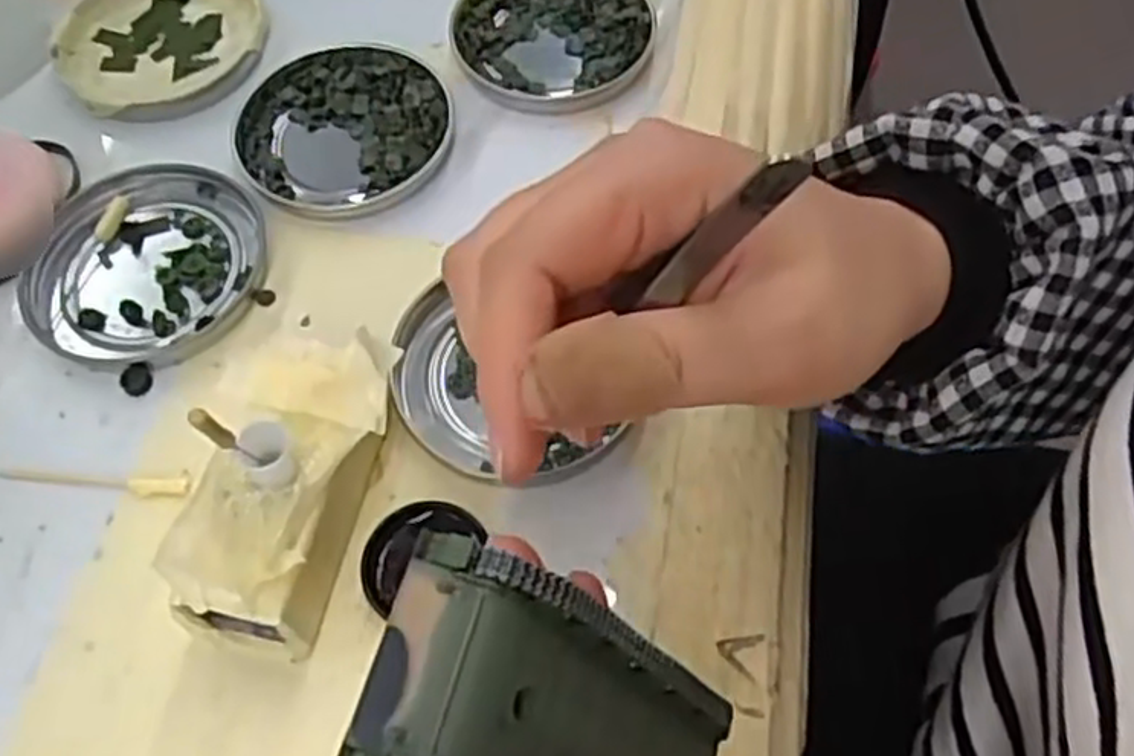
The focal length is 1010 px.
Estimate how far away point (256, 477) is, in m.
0.256
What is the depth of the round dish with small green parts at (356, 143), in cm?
37.2
